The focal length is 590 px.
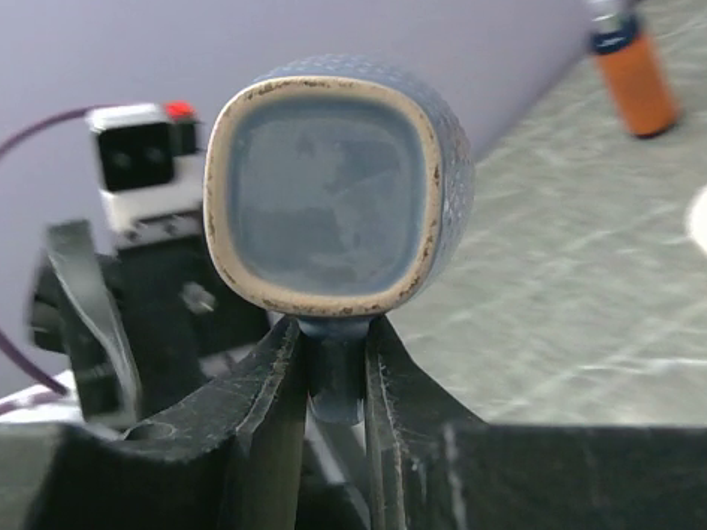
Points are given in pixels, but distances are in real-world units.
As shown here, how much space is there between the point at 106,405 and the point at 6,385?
1.810ft

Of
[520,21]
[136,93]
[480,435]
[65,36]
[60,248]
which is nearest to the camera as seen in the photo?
[480,435]

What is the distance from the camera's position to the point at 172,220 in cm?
33.1

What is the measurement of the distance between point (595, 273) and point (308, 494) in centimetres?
37.2

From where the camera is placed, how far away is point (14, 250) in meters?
0.666

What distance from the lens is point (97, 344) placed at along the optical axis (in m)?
0.283

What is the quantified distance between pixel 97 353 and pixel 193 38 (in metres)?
0.472

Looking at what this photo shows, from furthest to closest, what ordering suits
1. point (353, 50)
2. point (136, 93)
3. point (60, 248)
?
point (353, 50)
point (136, 93)
point (60, 248)

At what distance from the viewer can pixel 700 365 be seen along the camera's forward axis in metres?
0.481

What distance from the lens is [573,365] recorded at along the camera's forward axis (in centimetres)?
55.3

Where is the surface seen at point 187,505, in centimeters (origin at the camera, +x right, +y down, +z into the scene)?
(-1.4, 2.1, 5.0)

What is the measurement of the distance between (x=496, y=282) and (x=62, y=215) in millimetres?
503

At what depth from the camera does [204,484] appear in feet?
0.164

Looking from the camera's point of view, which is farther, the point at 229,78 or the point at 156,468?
the point at 229,78

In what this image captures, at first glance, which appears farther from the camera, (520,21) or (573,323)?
(520,21)

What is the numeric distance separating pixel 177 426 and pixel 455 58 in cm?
77.5

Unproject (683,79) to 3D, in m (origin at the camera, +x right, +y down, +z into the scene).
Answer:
(0.388, -0.218, 0.677)

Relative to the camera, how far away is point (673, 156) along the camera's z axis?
62.2 cm

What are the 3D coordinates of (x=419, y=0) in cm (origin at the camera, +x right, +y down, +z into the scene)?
(8.2, -33.1, 72.5)

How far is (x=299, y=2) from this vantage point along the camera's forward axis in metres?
0.672

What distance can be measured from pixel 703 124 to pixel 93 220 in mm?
690

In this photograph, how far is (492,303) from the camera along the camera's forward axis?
2.150ft

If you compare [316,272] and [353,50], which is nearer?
[316,272]
